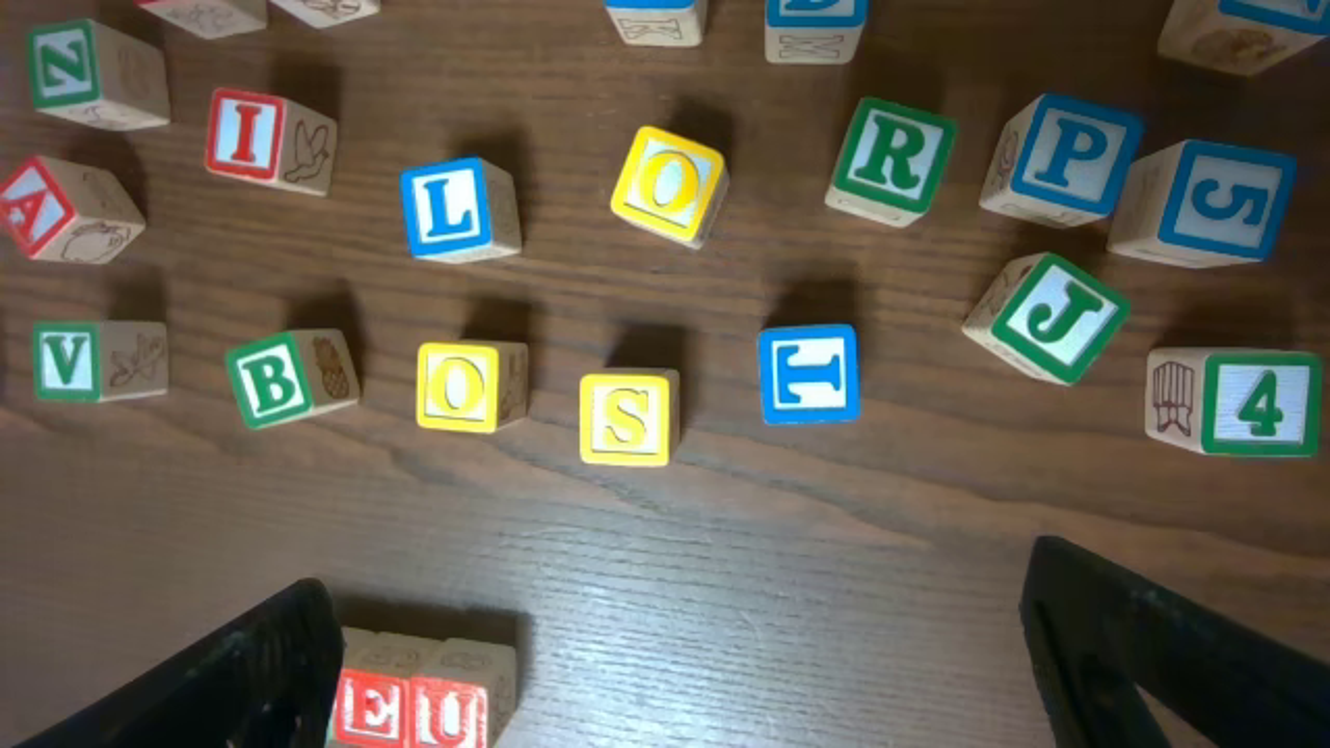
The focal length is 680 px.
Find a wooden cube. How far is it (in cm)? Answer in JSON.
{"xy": [98, 360], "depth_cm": 25.5}
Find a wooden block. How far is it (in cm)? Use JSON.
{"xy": [1046, 321], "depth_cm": 20.1}
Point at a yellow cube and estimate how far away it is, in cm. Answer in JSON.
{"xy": [672, 188], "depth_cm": 21.6}
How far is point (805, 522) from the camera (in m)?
0.247
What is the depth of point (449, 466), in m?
0.268
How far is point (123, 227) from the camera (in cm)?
27.2
